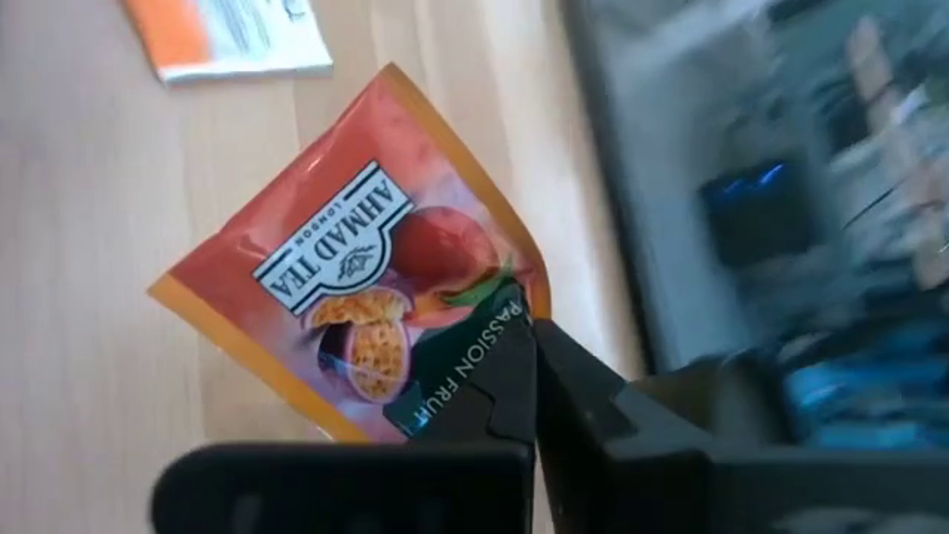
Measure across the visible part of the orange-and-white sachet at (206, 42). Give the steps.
Real span ~ 7.9 cm
Opposite edges: (143, 42), (323, 42)
Span in pixels = 323 - 143 = 180 px
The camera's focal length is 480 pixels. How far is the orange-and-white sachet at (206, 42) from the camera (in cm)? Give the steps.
Depth = focal length * real span / span in pixels = 480 * 7.9 / 180 = 21.1 cm
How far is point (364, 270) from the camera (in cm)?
10.2
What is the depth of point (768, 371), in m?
0.293
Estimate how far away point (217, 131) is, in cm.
19.8
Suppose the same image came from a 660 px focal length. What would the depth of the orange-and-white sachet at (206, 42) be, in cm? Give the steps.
Depth = focal length * real span / span in pixels = 660 * 7.9 / 180 = 29.0 cm
